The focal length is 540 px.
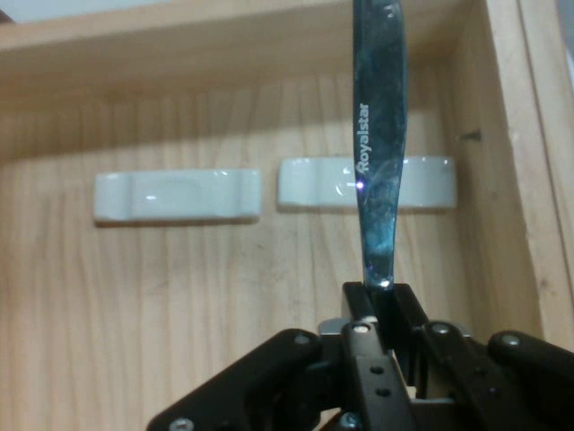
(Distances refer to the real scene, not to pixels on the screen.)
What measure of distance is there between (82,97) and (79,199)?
0.233 ft

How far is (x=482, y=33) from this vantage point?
28.8 cm

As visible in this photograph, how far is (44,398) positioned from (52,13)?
277 mm

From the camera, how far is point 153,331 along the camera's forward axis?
354mm

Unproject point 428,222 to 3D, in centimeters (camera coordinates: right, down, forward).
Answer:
(8.8, 0.5, 34.2)

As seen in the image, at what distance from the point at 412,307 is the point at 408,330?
0.037 feet

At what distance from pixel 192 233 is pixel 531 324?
21.1 cm

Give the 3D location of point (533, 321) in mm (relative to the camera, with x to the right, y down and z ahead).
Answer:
(115, 50, 256)

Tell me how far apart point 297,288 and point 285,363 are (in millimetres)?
227

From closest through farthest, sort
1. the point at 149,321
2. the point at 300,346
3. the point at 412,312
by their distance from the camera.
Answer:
the point at 300,346 < the point at 412,312 < the point at 149,321

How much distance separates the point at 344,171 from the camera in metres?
0.36

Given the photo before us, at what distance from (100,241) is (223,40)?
0.16 meters

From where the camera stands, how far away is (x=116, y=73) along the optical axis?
0.35 meters

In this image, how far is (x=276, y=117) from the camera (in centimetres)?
37.4

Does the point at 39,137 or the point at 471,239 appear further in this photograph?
the point at 39,137

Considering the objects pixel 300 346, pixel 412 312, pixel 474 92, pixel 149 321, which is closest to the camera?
pixel 300 346

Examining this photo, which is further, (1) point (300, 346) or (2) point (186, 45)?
(2) point (186, 45)

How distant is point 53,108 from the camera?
0.39 meters

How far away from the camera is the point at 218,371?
13.52 inches

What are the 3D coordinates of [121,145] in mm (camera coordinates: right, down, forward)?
(-116, -49, 382)

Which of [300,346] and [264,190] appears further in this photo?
[264,190]

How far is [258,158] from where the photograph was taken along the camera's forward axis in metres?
0.37

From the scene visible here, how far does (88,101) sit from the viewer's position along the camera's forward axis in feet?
1.26
